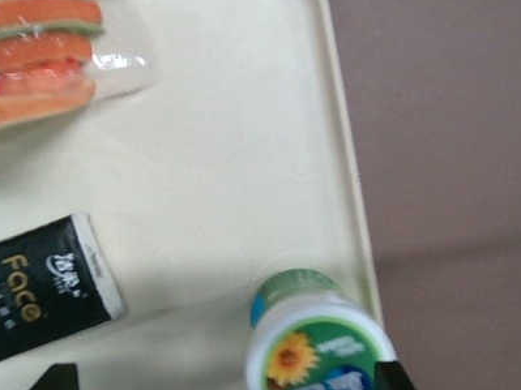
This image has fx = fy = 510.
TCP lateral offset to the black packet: 100 millimeters left
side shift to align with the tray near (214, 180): 16 millimeters left
